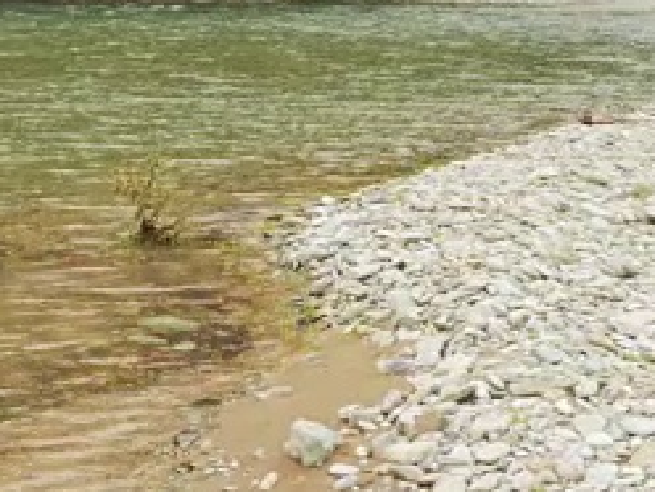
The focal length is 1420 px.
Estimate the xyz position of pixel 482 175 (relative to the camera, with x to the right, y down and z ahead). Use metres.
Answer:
(1.29, -0.59, 12.12)

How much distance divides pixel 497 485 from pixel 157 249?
565 cm

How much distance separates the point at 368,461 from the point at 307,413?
78 centimetres

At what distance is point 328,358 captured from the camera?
294 inches

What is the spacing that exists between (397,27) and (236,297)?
2736 cm

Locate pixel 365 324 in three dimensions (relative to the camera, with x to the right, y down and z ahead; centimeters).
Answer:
(21, 43, 795)

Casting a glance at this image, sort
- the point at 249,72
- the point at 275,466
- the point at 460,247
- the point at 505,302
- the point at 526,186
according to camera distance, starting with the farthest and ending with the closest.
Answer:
1. the point at 249,72
2. the point at 526,186
3. the point at 460,247
4. the point at 505,302
5. the point at 275,466

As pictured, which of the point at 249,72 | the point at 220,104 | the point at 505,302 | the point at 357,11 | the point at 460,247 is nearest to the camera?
the point at 505,302

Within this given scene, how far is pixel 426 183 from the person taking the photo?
39.4 ft

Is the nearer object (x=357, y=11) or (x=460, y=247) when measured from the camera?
(x=460, y=247)

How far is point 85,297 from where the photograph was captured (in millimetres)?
9211

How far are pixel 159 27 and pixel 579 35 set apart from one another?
10171mm

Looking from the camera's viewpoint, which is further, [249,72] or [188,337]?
[249,72]

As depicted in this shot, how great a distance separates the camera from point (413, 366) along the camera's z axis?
6.85 m

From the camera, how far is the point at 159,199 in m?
11.1

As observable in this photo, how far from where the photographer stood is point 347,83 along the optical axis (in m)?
23.2

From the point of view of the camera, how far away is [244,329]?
853cm

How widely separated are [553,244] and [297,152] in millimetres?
7272

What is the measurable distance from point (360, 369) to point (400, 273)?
168 centimetres

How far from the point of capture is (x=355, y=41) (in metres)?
31.8

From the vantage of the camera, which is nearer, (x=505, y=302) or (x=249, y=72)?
(x=505, y=302)

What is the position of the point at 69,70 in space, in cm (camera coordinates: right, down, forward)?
(-440, -301, 2404)

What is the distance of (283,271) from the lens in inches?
388
